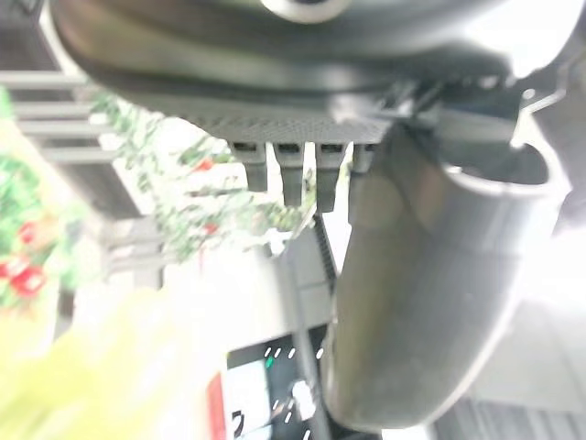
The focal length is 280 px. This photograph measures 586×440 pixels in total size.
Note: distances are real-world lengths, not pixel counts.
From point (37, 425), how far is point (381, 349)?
0.24 m

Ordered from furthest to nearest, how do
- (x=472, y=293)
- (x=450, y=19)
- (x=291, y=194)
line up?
(x=291, y=194) → (x=472, y=293) → (x=450, y=19)

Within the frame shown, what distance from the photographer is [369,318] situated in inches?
3.06

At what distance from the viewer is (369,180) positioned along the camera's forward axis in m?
0.07

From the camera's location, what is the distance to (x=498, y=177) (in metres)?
0.05

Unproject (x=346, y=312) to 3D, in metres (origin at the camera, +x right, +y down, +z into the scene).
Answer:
(0.013, 0.026, 0.087)

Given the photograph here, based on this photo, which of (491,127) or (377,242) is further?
(377,242)

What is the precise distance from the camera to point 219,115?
0.208 ft

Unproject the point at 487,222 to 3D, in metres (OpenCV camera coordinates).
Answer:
(0.035, -0.001, 0.052)

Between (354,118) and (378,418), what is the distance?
97 millimetres

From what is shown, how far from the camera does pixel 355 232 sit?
81 mm

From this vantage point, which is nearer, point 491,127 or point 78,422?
point 491,127

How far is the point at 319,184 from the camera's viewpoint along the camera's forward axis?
0.481 feet

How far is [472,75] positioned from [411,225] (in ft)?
0.10

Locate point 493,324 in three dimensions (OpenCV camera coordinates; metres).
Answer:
(0.049, 0.025, 0.071)

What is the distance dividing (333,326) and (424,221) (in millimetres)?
55

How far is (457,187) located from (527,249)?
0.02 metres

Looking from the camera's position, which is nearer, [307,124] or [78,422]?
[307,124]

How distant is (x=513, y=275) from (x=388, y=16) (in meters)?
0.06

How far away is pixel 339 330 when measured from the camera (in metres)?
0.09

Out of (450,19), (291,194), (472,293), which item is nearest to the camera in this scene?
(450,19)

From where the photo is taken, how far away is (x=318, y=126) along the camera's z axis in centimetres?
7.0

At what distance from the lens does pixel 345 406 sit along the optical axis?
0.10 meters
